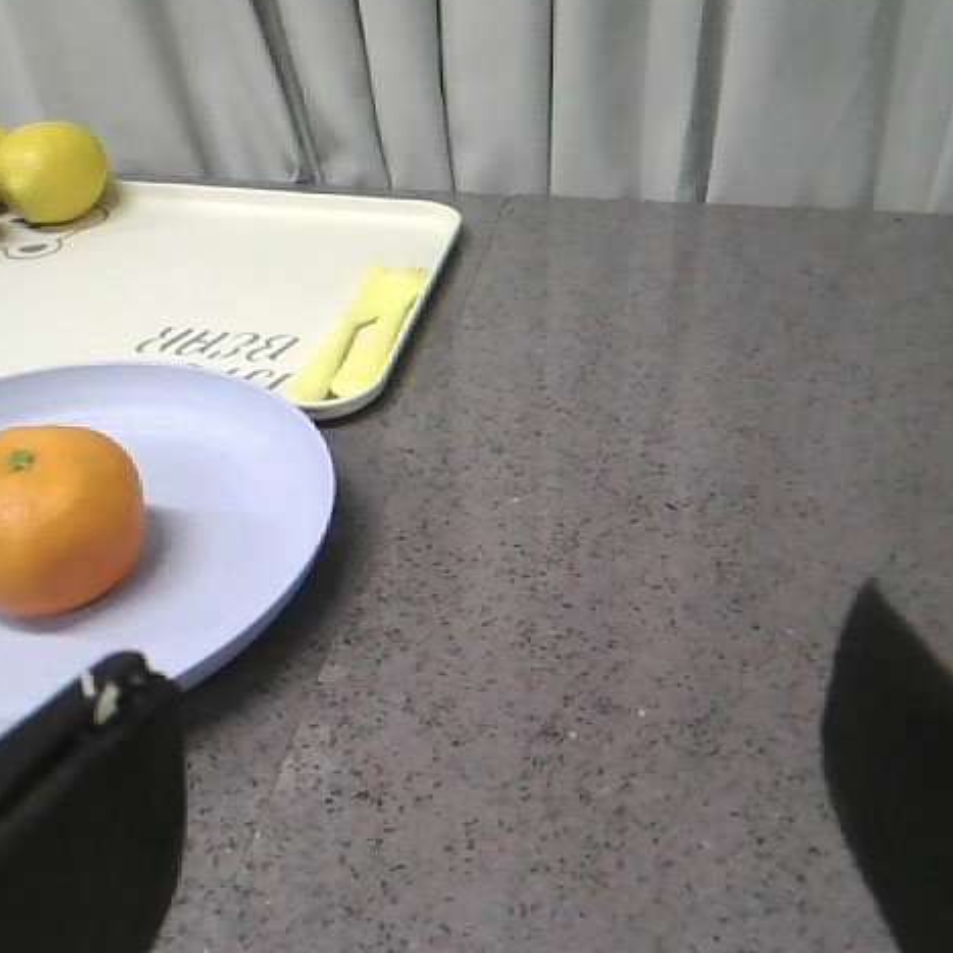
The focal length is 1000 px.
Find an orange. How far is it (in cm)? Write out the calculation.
Location: (35, 513)
Endpoints: (34, 425), (34, 615)
Apparent size = 615 - 425 = 190 px
Physical size ≈ 6.9 cm
Distance = focal length × physical size / apparent size = 1000 × 6.9 / 190 = 36.3 cm
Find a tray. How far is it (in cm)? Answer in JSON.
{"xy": [229, 280], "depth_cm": 61.6}
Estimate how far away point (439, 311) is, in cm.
58.5
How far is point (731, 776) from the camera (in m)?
0.321
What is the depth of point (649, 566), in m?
0.402
